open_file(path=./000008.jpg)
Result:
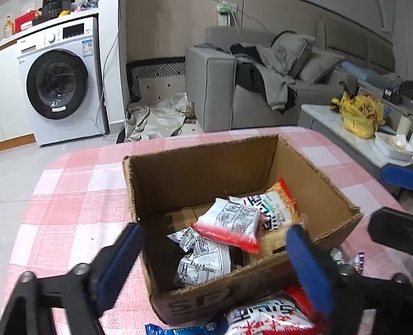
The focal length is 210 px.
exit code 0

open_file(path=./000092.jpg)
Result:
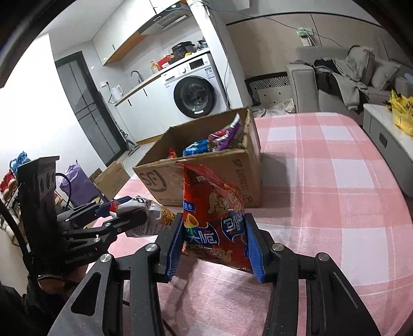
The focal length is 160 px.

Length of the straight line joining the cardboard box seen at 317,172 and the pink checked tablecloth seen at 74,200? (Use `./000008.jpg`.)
Around 0.427 metres

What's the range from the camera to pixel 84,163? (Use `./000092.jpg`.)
Around 1.463 metres

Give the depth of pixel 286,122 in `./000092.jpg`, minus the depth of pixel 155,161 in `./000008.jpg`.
0.186 metres

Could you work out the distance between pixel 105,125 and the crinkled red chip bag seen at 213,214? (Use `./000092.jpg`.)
Around 3.237 metres

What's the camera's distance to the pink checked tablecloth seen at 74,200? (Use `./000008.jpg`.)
Around 0.362 metres

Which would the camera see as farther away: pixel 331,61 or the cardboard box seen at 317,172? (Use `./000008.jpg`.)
Pixel 331,61

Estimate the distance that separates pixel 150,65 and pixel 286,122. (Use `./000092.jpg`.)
Around 2.871 metres

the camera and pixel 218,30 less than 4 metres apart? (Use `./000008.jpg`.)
Yes

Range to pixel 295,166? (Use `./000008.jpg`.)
Around 0.300 metres

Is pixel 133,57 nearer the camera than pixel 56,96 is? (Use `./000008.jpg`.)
No

